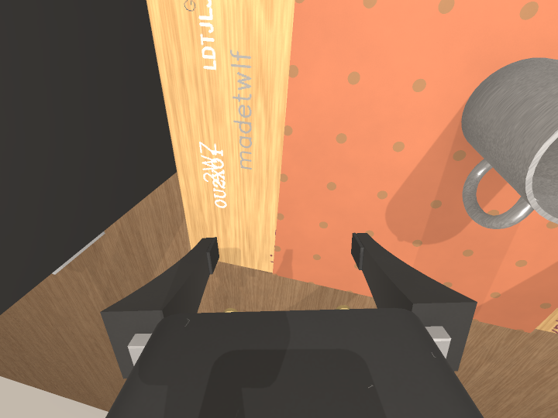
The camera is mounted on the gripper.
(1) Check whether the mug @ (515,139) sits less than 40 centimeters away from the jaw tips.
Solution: Yes
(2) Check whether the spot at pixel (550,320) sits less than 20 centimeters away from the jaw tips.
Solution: No
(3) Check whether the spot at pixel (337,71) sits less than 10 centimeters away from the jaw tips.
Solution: No
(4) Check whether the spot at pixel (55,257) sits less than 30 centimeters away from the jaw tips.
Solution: No
